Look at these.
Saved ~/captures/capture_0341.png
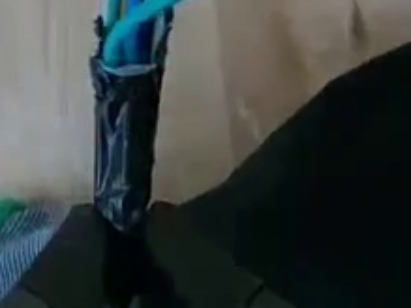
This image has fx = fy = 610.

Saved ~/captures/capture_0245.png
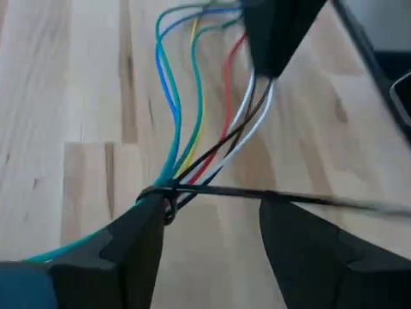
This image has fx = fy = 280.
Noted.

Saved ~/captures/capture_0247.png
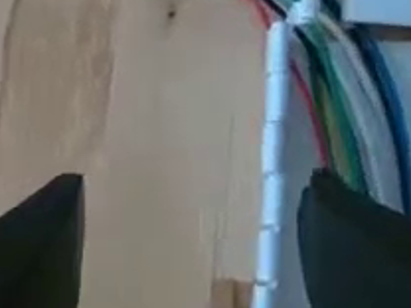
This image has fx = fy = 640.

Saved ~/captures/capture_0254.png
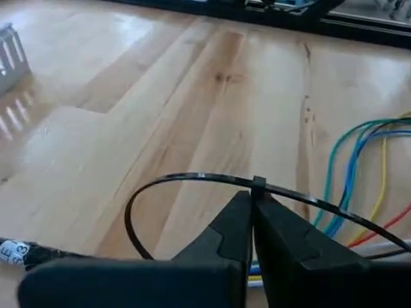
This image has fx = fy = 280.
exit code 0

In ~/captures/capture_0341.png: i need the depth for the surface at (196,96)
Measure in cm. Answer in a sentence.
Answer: By my estimate, the surface at (196,96) is 15.8 cm from the camera.
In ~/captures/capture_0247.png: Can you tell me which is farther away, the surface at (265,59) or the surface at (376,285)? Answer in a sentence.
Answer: Of the pair the surface at (265,59) and the surface at (376,285), the one farther out is the surface at (265,59).
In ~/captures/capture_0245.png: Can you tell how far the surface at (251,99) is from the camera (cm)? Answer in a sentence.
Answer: The estimated depth of the surface at (251,99) from the camera is 22.3 cm.
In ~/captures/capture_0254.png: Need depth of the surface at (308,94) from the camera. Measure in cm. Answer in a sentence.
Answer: The distance between the lens and the surface at (308,94) is 30.6 cm.
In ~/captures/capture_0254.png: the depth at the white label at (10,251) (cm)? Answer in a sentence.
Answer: The depth of the white label at (10,251) is 14.2 cm.
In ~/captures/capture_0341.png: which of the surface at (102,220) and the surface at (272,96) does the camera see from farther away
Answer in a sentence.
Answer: Measured from the camera, the farther of the surface at (102,220) and the surface at (272,96) is the surface at (272,96).
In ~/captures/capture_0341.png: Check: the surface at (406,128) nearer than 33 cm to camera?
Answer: Yep.
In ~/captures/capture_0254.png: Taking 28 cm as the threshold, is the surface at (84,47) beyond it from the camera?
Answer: Yep.
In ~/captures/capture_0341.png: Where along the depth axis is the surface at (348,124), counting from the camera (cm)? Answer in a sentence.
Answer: The surface at (348,124) appears at a camera distance of 14.2 cm.
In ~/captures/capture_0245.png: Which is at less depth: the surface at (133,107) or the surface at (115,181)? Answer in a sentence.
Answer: Measured from the camera, the closer of the surface at (133,107) and the surface at (115,181) is the surface at (115,181).
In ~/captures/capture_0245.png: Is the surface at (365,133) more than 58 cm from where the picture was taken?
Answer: Nope.
